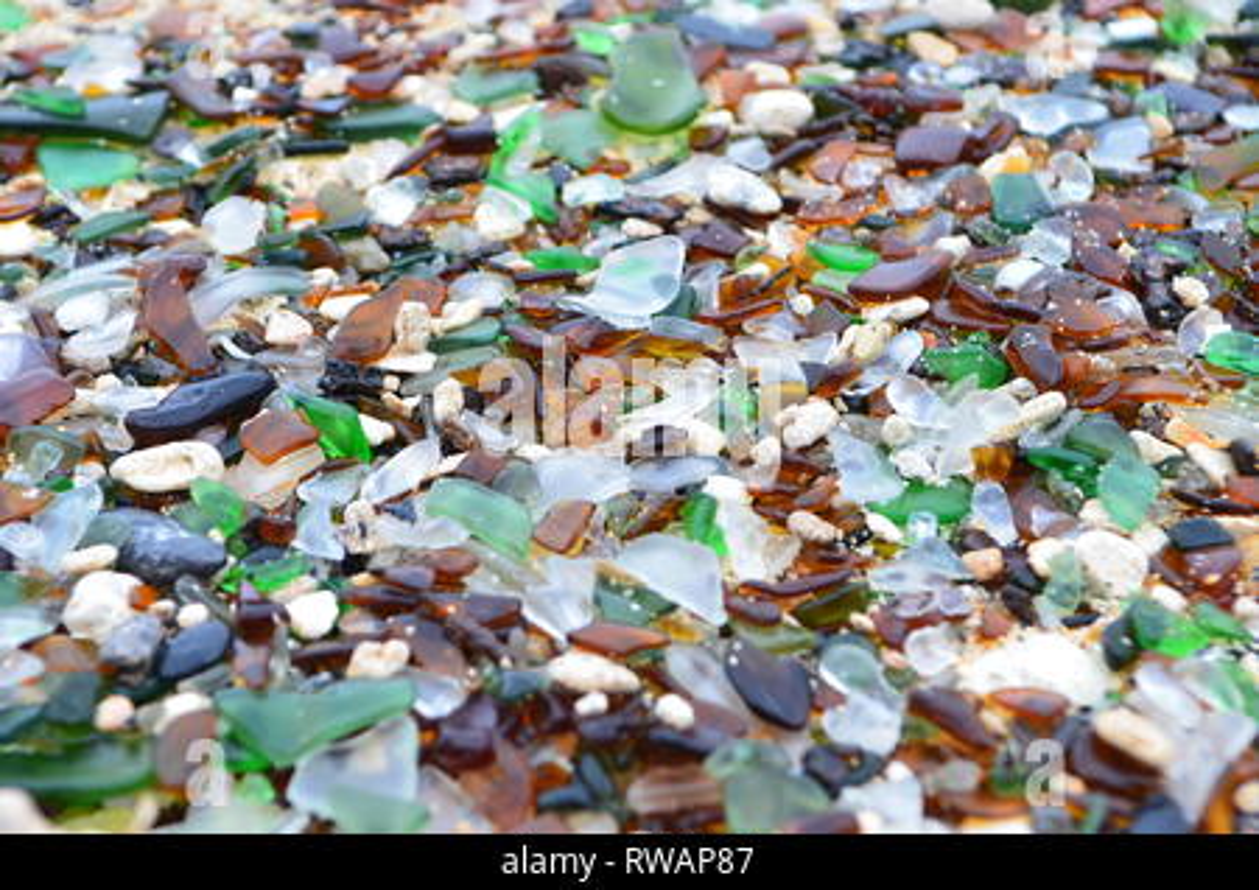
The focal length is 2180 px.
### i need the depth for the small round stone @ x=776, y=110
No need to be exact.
About 52 centimetres from the camera.

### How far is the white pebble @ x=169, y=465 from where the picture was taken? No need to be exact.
Depth: 42 centimetres.

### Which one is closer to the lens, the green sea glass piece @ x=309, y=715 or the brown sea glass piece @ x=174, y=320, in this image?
The green sea glass piece is in front.

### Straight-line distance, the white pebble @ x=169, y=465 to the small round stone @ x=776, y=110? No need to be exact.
Looks like 18 centimetres.

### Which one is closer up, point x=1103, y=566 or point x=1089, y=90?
Point x=1103, y=566 is closer to the camera.

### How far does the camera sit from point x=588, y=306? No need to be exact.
About 45 centimetres from the camera.

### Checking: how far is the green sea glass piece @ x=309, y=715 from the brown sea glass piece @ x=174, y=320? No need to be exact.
It's about 12 centimetres.

